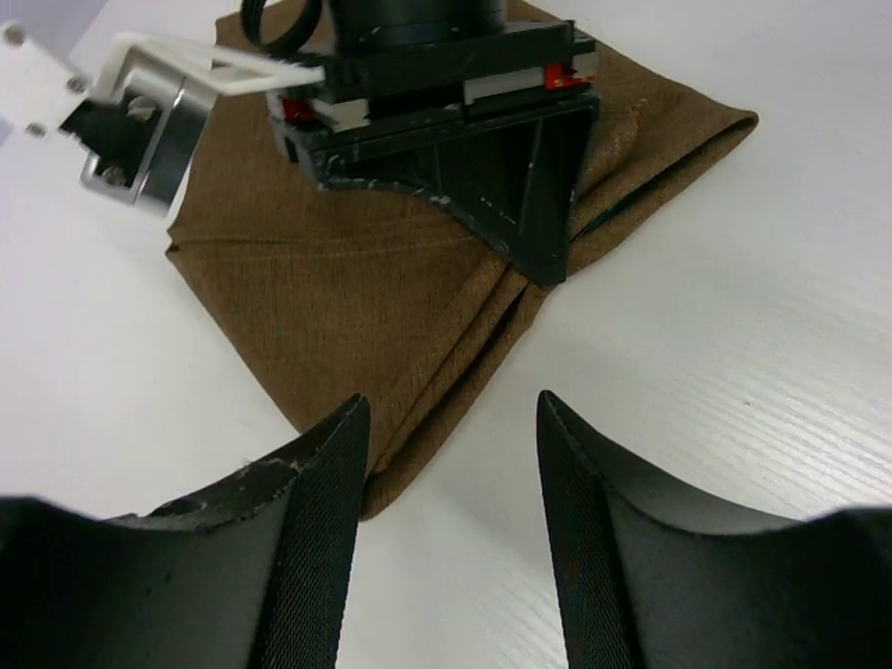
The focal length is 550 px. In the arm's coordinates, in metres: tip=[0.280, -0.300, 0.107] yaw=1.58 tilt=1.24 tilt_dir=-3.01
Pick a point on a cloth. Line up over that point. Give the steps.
Cloth: at (342, 293)
Where the gripper would land: (527, 449)
Error right in the image ≈ -0.090 m
Error up in the image ≈ 0.083 m
Image right, in the arm's axes = (cos(yaw), sin(yaw)) = (cos(1.58), sin(1.58)) = (-0.009, 1.000)
Image up, in the arm's axes = (-sin(yaw), cos(yaw)) = (-1.000, -0.009)
Move = error right * image right + error up * image up = -0.090 * (-0.009, 1.000) + 0.083 * (-1.000, -0.009) = (-0.082, -0.091) m
Target = tip + move = (0.280, -0.300) + (-0.082, -0.091) = (0.198, -0.391) m
Length of the move = sqrt((-0.082)^2 + (-0.091)^2) = 0.122 m
Already lined up (within 0.02 m)? 0.122 >= 0.02, so no
